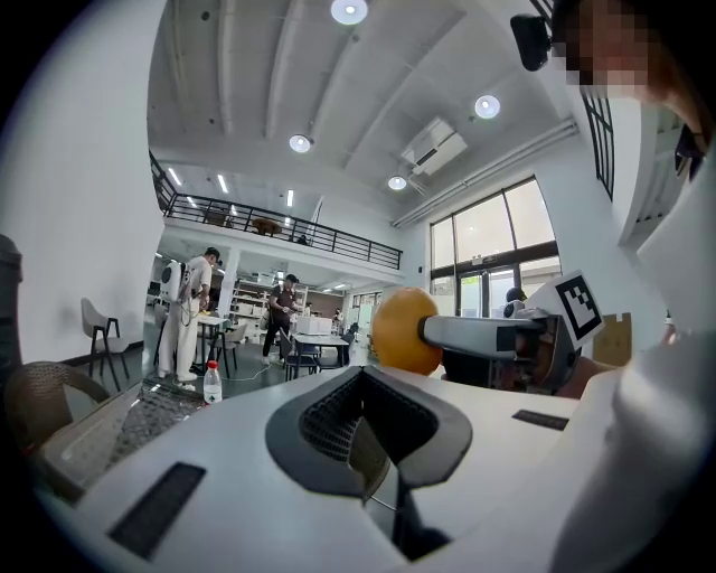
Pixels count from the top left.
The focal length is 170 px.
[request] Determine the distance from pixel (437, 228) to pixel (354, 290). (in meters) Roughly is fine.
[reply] About 3.95 m.
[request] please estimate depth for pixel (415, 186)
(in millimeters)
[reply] About 4418 mm.
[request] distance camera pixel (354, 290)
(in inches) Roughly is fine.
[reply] About 275 in.
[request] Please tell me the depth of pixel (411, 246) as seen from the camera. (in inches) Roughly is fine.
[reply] About 214 in.
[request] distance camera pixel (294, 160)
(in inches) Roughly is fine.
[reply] About 165 in.
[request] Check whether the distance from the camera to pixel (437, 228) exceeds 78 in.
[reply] Yes.
